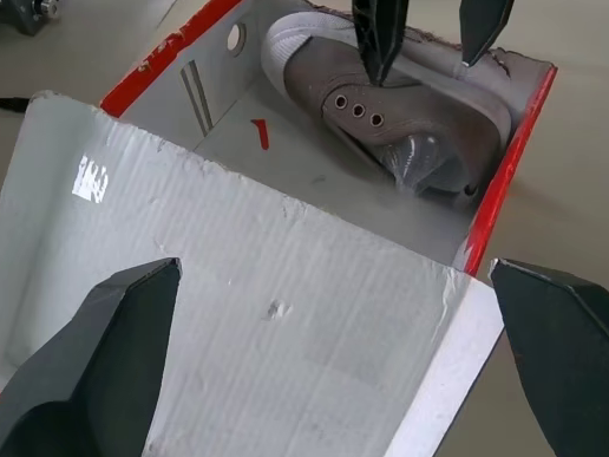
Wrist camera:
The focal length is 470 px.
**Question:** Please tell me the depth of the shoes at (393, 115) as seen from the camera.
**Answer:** around 25.3 centimetres

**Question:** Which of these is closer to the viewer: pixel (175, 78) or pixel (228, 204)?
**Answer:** pixel (228, 204)

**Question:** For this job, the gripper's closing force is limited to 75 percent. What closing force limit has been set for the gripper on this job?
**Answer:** 75 percent

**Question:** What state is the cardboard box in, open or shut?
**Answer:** It is open

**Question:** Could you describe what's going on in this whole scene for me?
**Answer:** A cardboard box with red edges sits on a plain, pale surface, with brown-grey, white-soled footwear inside. Dark gripper fingers reach into the view from the top and from both sides. A worn white cardboard flap fills much of the foreground.

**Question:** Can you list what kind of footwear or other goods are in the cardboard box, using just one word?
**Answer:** Shoes

